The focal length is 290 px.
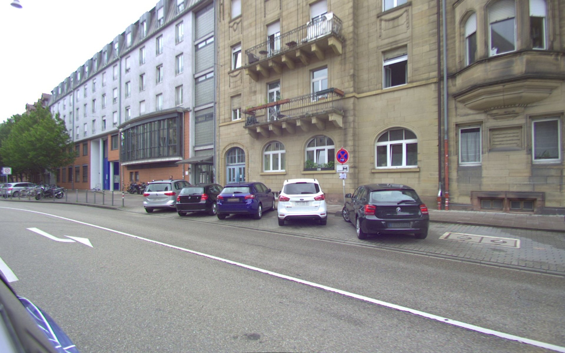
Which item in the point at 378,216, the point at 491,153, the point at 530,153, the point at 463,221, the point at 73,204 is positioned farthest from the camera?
the point at 73,204

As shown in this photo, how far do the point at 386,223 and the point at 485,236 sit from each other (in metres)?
2.85

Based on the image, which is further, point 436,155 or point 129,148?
point 129,148

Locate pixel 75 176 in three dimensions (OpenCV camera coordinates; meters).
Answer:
(-31.50, 0.19, 45.64)

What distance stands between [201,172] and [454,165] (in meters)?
18.3

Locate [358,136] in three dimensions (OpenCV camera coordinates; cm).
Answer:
(402, -193, 1473)

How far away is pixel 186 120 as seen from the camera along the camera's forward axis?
82.6ft

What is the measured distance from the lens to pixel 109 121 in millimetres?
36522

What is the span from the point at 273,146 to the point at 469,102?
1070cm

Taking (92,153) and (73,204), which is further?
(92,153)

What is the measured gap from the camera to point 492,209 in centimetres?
1117

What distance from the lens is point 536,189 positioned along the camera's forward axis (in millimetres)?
10323

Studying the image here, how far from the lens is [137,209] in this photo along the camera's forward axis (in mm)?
17336

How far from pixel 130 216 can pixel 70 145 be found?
3559cm

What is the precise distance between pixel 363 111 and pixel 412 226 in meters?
8.73

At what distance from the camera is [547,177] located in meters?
10.1

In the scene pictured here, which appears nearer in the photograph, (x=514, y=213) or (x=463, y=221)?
(x=463, y=221)

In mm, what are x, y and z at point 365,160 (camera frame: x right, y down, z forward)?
(4319, -736, 14491)

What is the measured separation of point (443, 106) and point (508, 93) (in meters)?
2.34

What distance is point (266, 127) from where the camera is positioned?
17501 mm

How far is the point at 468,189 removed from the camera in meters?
11.7

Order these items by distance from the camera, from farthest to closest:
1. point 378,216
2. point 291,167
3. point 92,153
1. point 92,153
2. point 291,167
3. point 378,216

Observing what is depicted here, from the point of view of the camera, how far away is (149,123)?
89.9 ft
